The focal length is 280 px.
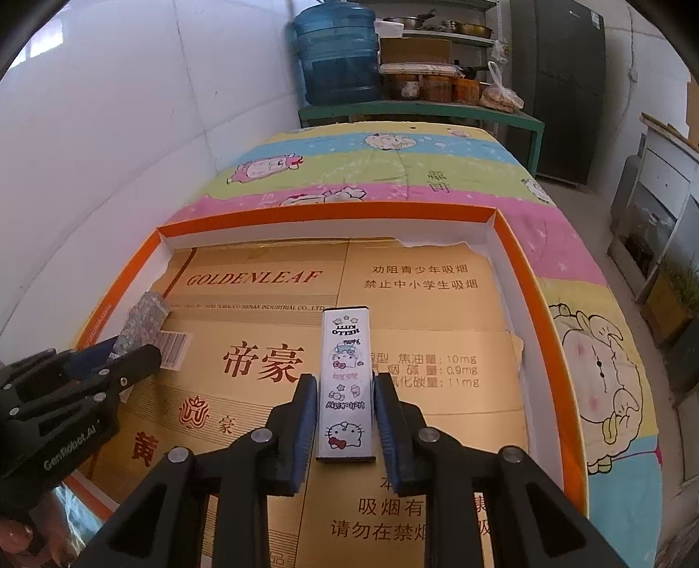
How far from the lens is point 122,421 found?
0.117 m

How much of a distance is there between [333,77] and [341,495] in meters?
1.004

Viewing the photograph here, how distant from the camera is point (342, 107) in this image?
765 mm

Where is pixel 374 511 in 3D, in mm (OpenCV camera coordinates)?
(11, 93, 86)

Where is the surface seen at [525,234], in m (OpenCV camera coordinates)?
(0.158, -0.048, 0.214)

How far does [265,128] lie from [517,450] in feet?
2.408

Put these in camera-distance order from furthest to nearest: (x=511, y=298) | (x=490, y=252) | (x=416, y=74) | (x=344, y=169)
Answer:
(x=416, y=74)
(x=344, y=169)
(x=490, y=252)
(x=511, y=298)

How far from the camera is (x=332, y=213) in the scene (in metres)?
0.204

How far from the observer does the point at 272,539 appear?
0.255ft

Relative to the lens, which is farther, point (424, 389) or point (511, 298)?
point (511, 298)

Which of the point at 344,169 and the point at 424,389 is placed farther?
the point at 344,169

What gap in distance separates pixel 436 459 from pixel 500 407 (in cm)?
7.2

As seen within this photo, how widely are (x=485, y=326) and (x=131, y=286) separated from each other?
0.898ft

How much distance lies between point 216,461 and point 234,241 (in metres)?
0.194

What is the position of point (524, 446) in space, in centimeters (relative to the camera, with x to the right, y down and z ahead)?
(8.4, 7.4, 9.6)

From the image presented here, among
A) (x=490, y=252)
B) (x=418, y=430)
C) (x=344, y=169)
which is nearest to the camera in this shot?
(x=418, y=430)

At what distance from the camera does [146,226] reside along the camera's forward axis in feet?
0.962

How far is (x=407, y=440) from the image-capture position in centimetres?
7.3

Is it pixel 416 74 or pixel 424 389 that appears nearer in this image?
pixel 424 389

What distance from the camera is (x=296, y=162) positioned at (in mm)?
382

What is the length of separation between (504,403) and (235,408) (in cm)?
13.6

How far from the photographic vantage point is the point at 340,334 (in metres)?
0.137

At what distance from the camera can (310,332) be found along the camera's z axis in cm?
15.4
